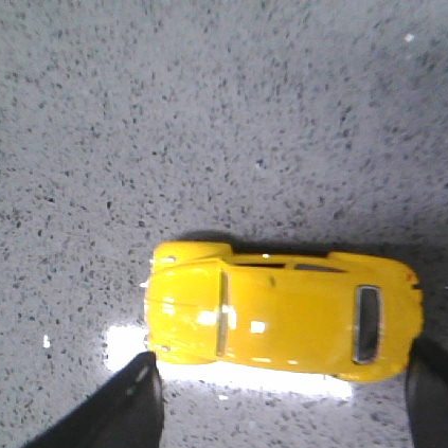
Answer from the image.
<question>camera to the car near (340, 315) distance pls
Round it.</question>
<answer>Roughly 0.17 m.</answer>
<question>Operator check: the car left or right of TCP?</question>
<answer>Right.</answer>
